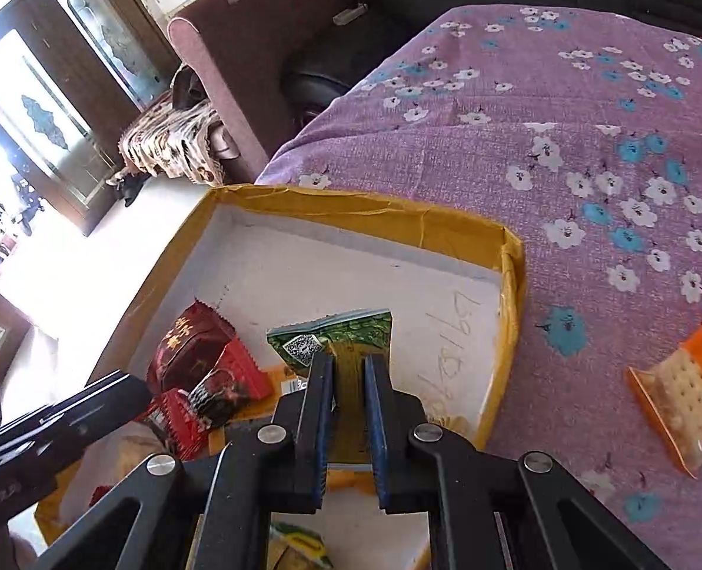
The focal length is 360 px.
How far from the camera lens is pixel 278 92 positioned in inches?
46.94

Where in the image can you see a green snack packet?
(335, 331)

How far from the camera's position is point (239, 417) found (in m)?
0.18

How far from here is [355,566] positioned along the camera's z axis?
13.7 centimetres

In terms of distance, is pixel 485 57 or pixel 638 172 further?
pixel 485 57

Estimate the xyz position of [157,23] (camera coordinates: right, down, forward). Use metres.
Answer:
(-1.656, -2.216, 2.159)

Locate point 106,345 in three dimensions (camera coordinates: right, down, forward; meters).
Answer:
(-0.170, 0.044, 0.209)

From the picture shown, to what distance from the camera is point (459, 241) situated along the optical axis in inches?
7.34

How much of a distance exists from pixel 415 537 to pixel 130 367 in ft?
0.72

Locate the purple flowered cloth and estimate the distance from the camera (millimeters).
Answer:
(601,148), 196 millimeters

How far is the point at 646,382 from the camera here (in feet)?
0.41

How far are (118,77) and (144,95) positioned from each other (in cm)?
30.7

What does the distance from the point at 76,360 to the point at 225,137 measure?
1.45 metres

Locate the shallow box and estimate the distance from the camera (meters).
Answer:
(508, 271), 0.151 meters

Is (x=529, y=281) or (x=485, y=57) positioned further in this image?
(x=485, y=57)

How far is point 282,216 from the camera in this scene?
251mm

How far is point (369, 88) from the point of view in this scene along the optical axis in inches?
13.59

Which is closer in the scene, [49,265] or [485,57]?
[485,57]

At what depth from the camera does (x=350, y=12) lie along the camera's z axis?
116.7 centimetres

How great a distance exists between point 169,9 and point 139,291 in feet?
10.54
